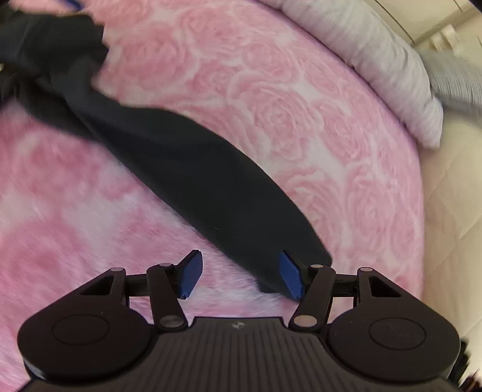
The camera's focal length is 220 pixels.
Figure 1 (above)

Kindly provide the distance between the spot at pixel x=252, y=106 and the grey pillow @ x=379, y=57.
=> 39 centimeters or so.
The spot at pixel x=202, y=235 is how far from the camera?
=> Depth: 18 centimeters.
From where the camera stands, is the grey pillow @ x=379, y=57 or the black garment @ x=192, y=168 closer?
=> The black garment is nearer.
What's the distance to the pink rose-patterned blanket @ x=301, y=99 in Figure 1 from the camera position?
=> About 28 centimeters from the camera.
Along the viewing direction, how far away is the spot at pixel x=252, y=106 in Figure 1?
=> That's 24 centimeters.
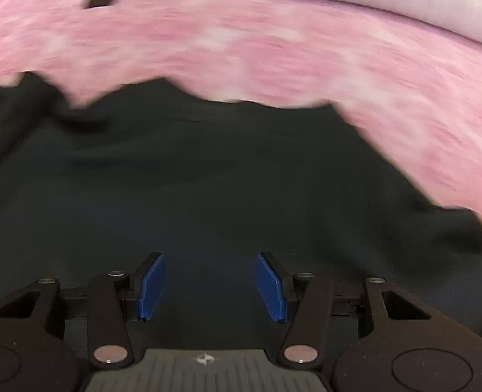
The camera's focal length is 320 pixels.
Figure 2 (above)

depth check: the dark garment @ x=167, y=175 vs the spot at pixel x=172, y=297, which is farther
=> The dark garment @ x=167, y=175 is further.
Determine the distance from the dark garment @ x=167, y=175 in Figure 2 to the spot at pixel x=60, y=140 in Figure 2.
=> The distance is about 10 centimeters.
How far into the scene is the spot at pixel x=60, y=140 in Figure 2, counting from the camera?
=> Somewhere near 23 centimeters.
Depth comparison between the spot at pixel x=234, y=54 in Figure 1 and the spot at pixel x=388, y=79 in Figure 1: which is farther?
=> It would be the spot at pixel x=388, y=79 in Figure 1.
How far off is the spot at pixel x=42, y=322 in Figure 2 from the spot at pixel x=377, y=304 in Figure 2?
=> Close to 9 centimeters.
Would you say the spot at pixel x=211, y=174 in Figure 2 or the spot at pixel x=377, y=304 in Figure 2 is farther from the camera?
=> It would be the spot at pixel x=211, y=174 in Figure 2.
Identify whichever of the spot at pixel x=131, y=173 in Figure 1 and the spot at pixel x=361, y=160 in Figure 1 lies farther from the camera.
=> The farther one is the spot at pixel x=361, y=160 in Figure 1.
